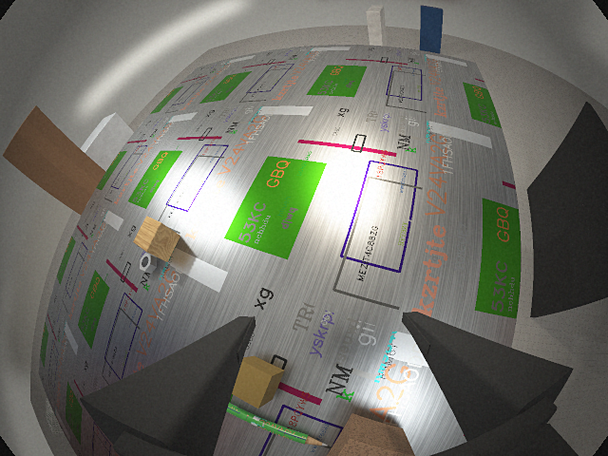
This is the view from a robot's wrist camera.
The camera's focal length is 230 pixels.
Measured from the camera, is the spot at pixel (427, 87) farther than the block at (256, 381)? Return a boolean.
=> True
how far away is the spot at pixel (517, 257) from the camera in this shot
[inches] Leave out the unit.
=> 6.9
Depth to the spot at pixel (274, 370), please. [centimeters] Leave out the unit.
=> 18.1
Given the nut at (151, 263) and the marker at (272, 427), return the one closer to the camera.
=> marker
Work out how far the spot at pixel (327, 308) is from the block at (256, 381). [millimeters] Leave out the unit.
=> 95
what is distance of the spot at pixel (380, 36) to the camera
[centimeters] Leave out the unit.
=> 140.5
